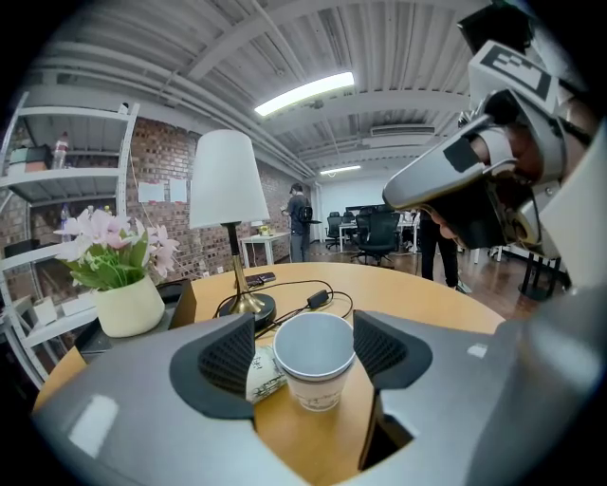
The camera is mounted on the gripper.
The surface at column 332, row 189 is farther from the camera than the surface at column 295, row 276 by 438cm.
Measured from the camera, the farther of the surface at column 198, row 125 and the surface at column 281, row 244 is the surface at column 281, row 244.
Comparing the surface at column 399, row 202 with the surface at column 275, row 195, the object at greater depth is the surface at column 275, row 195.
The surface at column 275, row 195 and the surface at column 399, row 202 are 346cm apart.
